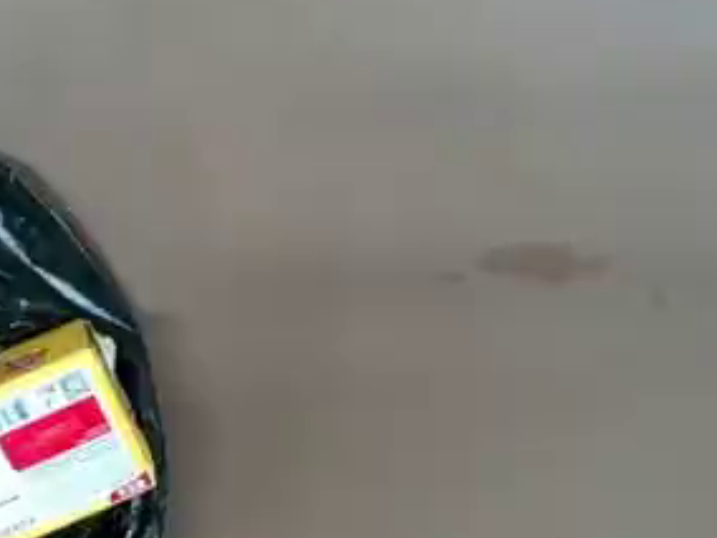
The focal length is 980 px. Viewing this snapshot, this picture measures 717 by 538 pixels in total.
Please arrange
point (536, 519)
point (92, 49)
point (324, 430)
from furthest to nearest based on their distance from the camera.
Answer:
point (536, 519)
point (324, 430)
point (92, 49)

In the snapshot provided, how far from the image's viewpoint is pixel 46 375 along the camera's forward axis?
0.470 m

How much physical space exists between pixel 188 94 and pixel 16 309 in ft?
0.500

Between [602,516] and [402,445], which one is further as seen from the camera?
[602,516]

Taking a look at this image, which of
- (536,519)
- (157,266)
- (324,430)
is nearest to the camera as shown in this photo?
(157,266)

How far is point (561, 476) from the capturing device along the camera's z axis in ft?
2.165

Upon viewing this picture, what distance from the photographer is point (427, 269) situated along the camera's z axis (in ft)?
1.972

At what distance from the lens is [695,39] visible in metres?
0.603

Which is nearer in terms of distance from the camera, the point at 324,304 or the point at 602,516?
the point at 324,304

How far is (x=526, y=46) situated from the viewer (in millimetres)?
580

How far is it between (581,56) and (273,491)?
1.051ft

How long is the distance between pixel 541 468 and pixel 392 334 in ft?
0.466

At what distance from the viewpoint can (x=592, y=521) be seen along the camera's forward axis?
67.5 cm

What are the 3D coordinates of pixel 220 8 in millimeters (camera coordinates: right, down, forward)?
(-76, -141, 533)

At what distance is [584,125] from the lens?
1.971ft

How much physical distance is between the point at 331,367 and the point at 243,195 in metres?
0.121

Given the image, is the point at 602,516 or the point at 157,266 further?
the point at 602,516

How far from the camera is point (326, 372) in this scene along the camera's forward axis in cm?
60.3

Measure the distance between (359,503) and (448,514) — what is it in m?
0.060

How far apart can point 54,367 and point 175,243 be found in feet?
0.390

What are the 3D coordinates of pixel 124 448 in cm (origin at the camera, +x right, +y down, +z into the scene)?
(-12.2, 9.4, 49.9)

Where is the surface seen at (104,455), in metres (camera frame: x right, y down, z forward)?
(-0.132, 0.097, 0.496)

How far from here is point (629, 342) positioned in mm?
645
